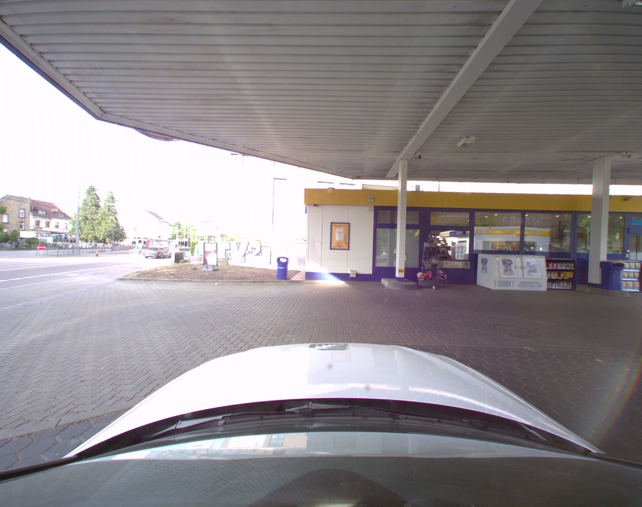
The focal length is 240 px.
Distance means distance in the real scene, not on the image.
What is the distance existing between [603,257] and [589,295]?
2.86m

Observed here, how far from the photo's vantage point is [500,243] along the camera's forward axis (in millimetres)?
13867

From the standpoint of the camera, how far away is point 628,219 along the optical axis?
10532mm

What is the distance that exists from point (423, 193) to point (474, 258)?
3.15 m

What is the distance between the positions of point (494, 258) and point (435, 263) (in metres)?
1.92

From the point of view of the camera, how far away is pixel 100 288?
30.6 ft

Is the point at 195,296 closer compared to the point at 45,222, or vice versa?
the point at 195,296

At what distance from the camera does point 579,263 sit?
909 cm

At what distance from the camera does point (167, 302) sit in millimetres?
6714

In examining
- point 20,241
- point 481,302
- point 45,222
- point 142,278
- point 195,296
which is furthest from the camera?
point 45,222

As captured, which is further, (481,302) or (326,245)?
(326,245)

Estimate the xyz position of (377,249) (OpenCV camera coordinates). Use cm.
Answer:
(204, -9, 941)

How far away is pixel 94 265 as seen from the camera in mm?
18894

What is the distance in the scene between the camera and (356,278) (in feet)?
30.7

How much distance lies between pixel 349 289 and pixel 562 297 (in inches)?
252

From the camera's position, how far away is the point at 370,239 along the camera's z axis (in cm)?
932

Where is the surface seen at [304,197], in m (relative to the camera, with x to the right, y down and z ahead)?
(-0.80, -2.10, 9.28)

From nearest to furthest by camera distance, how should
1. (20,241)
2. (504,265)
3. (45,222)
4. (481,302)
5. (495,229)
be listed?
(481,302)
(504,265)
(495,229)
(20,241)
(45,222)

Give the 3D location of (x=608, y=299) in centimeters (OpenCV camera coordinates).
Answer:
(836, 140, 709)

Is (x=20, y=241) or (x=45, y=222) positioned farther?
(x=45, y=222)

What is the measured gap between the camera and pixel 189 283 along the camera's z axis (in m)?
9.81

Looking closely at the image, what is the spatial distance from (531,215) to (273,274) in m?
11.6

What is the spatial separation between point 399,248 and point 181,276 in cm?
960
